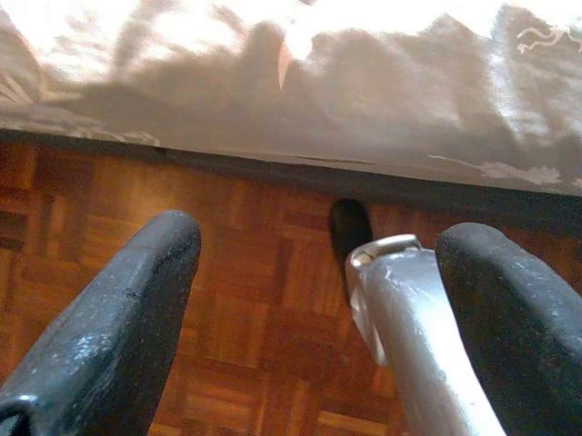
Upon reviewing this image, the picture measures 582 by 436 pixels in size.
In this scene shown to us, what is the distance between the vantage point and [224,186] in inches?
27.47

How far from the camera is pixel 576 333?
0.06 m

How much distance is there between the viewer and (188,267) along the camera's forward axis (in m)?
0.09

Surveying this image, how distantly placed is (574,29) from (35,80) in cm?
37.7

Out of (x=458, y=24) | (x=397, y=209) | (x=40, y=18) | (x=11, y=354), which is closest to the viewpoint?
(x=458, y=24)

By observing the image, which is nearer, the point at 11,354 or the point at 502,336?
the point at 502,336

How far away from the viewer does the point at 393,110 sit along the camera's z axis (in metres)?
0.25

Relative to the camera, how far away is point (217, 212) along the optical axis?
27.76 inches

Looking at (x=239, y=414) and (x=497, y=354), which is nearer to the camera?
(x=497, y=354)

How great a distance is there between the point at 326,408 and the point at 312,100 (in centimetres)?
63.7

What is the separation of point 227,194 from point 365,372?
0.43 metres

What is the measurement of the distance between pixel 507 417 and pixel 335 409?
0.71 metres

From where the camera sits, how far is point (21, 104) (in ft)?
1.05

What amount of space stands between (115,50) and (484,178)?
31.2 centimetres

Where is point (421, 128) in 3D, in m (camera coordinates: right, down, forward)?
(0.092, -0.064, 0.260)

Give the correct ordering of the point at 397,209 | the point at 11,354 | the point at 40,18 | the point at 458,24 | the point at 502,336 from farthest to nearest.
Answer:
1. the point at 11,354
2. the point at 397,209
3. the point at 40,18
4. the point at 458,24
5. the point at 502,336

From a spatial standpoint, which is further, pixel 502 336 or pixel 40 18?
pixel 40 18

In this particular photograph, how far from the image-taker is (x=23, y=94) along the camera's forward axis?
1.003ft

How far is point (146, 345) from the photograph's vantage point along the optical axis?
66 millimetres

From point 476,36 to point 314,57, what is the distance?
0.320 feet

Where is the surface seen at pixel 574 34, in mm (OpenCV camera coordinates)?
(162, -106, 208)

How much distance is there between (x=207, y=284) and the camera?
2.348 feet

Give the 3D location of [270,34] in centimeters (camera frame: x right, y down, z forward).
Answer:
(-1.4, -11.7, 23.2)
